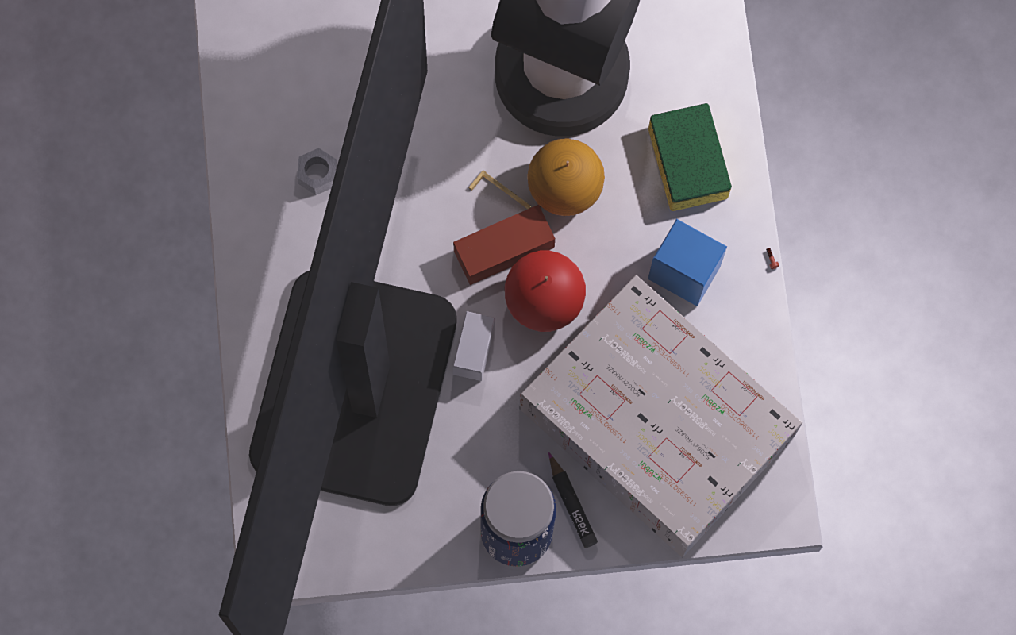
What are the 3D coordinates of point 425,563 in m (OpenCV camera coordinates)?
(-0.081, 0.241, 2.231)

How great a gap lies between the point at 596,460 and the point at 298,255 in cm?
37.9

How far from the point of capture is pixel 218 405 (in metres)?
3.194

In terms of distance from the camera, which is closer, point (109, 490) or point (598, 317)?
point (598, 317)

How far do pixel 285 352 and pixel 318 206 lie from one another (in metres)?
0.160

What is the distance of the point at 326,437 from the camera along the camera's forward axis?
2.107 metres

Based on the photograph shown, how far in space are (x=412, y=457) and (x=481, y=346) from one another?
5.09 inches

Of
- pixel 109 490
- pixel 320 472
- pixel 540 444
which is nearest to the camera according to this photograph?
pixel 320 472

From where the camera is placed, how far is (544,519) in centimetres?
211.0

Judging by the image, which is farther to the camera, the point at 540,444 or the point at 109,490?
the point at 109,490

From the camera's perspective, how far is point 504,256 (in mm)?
2286

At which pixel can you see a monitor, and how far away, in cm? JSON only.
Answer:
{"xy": [341, 351], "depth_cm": 203.6}

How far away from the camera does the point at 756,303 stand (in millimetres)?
2308

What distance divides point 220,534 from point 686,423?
111.2cm

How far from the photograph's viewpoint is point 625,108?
2.365 m

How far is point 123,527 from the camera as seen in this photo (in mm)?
3145

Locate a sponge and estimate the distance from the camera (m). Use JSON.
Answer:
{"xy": [689, 156], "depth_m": 2.314}

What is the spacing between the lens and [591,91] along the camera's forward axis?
91.80 inches

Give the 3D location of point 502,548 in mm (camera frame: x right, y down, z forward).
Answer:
(-5, 218, 2150)
